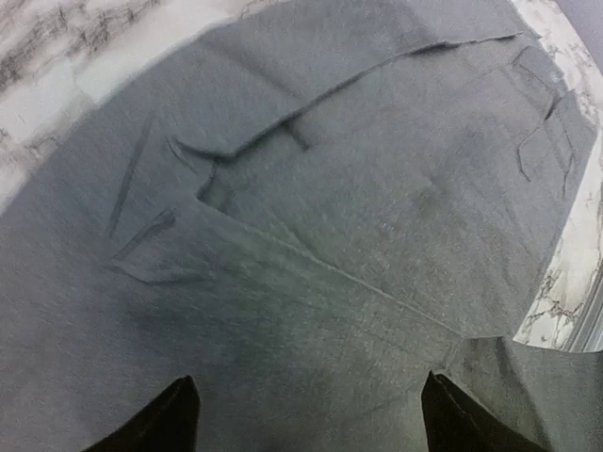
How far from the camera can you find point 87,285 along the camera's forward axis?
0.118 meters

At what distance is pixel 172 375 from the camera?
0.402 feet

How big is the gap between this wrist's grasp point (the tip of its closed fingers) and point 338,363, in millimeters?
46

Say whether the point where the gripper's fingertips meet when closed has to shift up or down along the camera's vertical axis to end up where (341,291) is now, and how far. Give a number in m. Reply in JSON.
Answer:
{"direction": "up", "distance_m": 0.027}

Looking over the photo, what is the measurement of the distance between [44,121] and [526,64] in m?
0.371

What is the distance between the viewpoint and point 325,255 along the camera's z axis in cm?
13.7

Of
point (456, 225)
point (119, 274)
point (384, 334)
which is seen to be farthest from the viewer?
point (456, 225)

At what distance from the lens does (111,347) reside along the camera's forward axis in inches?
4.68

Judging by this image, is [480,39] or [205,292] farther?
[480,39]

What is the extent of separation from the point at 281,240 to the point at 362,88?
3.89 inches

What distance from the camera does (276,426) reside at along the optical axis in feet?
0.416

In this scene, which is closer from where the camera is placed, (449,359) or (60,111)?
(60,111)

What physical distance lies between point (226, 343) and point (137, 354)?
0.043 meters

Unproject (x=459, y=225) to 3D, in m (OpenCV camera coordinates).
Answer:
(0.088, -0.004, 0.170)

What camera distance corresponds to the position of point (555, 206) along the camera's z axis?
21.5cm

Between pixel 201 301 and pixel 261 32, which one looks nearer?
pixel 201 301

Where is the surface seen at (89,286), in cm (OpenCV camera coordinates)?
(-9.8, 2.4, 11.8)

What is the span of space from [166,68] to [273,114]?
0.063 m

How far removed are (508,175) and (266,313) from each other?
0.631 ft

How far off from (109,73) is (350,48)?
13.5cm

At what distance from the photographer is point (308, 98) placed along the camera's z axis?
14.9 centimetres

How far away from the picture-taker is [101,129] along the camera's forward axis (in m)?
0.125

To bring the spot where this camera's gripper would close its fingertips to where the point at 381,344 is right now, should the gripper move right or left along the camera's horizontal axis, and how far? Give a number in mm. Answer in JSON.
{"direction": "right", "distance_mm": 34}

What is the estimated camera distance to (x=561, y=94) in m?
0.227

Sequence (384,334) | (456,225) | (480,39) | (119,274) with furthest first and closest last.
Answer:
(480,39)
(456,225)
(384,334)
(119,274)

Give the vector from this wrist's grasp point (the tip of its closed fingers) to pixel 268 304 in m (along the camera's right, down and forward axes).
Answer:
(-0.018, -0.023, 0.038)

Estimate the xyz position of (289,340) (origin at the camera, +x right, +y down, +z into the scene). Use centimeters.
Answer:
(-0.8, 4.7, 13.2)
